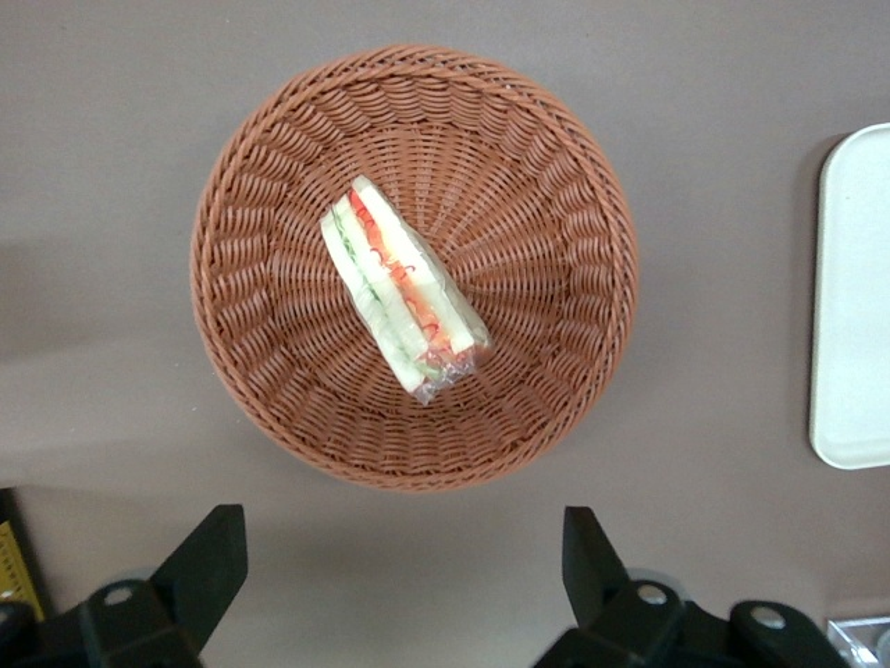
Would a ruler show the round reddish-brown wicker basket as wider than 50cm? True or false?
False
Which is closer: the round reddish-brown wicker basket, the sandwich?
The sandwich
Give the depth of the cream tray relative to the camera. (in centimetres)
40.8cm
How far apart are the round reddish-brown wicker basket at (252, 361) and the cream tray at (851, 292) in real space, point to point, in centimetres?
44.8cm
